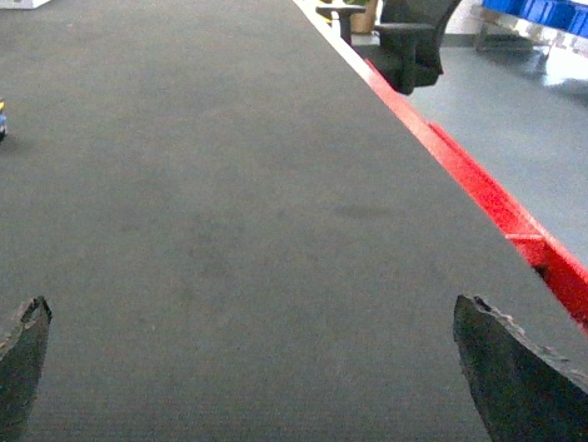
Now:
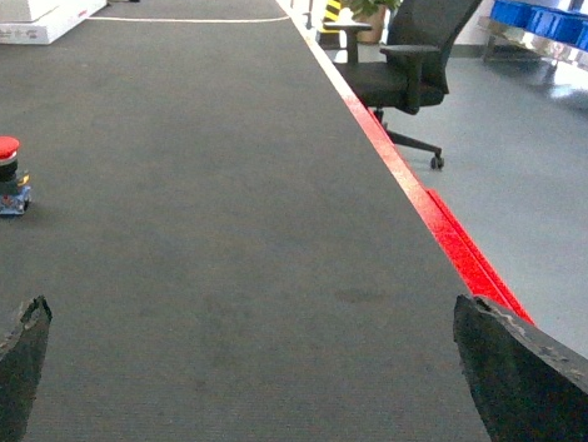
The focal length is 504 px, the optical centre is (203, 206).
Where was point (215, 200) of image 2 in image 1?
[205, 133]
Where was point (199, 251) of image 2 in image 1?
[187, 175]
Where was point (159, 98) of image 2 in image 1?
[147, 51]
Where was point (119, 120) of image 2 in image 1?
[105, 69]
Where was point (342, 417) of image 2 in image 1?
[346, 321]
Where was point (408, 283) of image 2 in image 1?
[413, 202]
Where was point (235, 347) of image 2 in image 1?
[227, 258]
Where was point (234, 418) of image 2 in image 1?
[225, 323]
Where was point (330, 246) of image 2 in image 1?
[329, 170]
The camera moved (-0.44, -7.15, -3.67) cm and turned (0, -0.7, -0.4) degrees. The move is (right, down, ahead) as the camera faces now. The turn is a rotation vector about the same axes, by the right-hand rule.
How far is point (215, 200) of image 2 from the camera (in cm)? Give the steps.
Same point in image 1: (205, 133)
Lens distortion: small
Without the rotation = (205, 133) rotated by (0, 0.7, 0.4) degrees = (212, 133)
Parallax in y = 133 - 200 = -67 px
Pixels from centre = 133 - 206 = -73 px
Depth = (focal length * move down - pixels from centre * move ahead) / parallax = (504 * (-7.15) - (-73) * (-3.67)) / (-67) = (-3603.6 - 267.91) / (-67) = -3871.51 / (-67) = 57.8 cm
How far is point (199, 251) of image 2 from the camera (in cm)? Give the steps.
Same point in image 1: (187, 175)
Lens distortion: small
Without the rotation = (187, 175) rotated by (0, 0.7, 0.4) degrees = (193, 175)
Parallax in y = 175 - 251 = -76 px
Pixels from centre = 175 - 206 = -31 px
Depth = (focal length * move down - pixels from centre * move ahead) / parallax = (504 * (-7.15) - (-31) * (-3.67)) / (-76) = (-3603.6 - 113.77) / (-76) = -3717.37 / (-76) = 48.9 cm
